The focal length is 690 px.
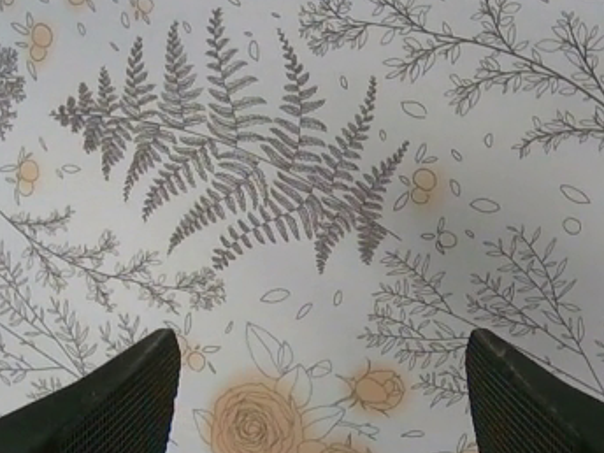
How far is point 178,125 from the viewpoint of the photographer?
0.960 feet

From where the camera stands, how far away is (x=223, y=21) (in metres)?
0.285

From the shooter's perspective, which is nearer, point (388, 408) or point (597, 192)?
point (597, 192)

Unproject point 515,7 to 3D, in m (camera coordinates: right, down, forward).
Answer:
(0.078, -0.079, 0.250)

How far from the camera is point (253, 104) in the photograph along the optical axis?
28.2cm

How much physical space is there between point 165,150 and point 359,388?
12.7 centimetres

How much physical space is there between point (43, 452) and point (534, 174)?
20.8 cm

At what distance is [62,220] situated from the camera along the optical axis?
31.1 cm

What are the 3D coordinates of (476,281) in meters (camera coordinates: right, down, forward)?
(0.066, 0.021, 0.257)

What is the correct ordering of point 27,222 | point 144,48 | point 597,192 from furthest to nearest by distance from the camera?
point 27,222
point 144,48
point 597,192

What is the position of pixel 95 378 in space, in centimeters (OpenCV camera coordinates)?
(-3.4, 2.5, 11.4)

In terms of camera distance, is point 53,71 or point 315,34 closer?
point 315,34

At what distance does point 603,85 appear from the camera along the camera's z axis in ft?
0.793

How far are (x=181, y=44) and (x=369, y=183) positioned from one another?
99mm

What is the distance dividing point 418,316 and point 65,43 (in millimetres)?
193

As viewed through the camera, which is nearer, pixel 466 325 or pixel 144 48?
pixel 466 325

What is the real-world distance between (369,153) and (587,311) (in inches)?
3.93

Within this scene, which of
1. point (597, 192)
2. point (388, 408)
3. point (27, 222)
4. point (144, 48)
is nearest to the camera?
point (597, 192)

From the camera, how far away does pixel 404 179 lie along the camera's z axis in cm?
26.4

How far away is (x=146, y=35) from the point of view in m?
0.296

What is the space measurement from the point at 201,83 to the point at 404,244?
10.7 cm

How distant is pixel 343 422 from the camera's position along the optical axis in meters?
0.274

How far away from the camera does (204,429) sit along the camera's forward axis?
11.51 inches
